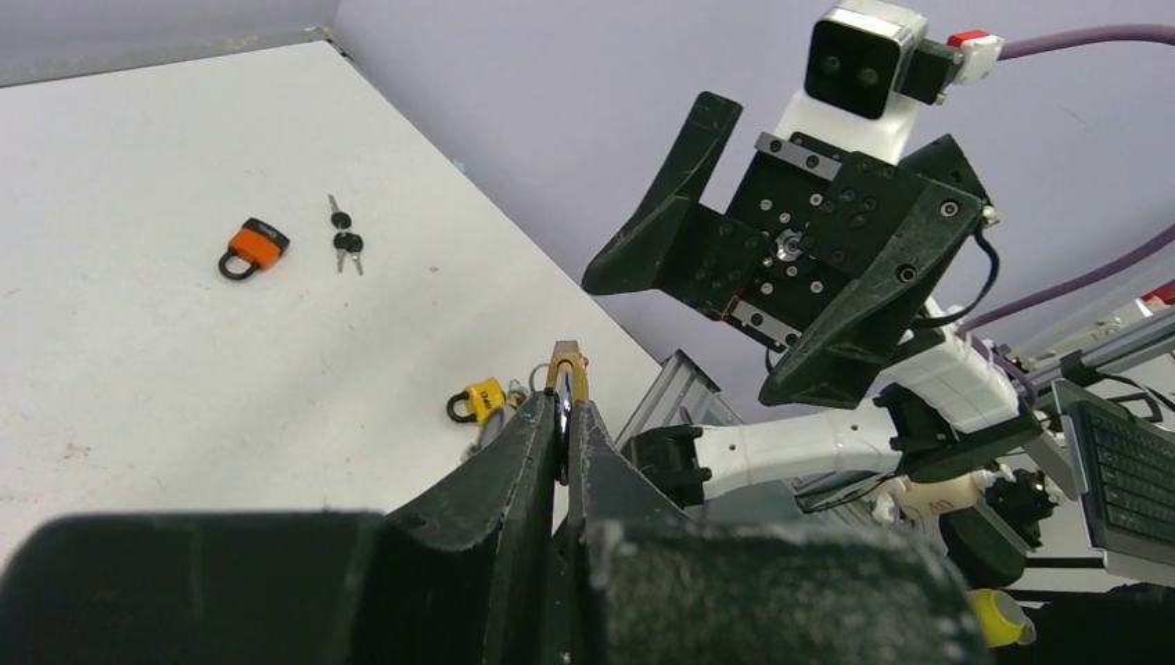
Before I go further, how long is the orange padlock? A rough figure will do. 7 centimetres.
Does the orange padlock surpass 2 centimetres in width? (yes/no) Yes.
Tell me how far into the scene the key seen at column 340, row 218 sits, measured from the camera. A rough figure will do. 71 centimetres.
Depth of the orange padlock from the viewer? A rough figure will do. 61 centimetres.
